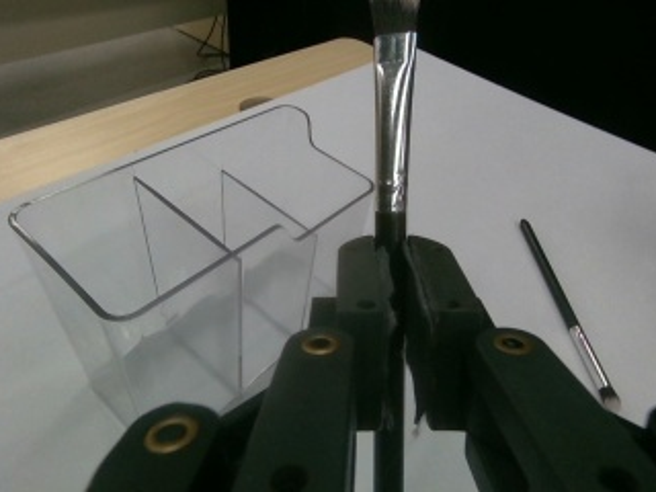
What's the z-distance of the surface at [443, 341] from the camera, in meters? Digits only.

0.076

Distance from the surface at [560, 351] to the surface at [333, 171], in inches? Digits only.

6.8

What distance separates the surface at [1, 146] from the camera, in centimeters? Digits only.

35.2

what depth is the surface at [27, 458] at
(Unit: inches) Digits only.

7.2

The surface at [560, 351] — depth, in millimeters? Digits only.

258

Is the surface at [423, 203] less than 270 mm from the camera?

no

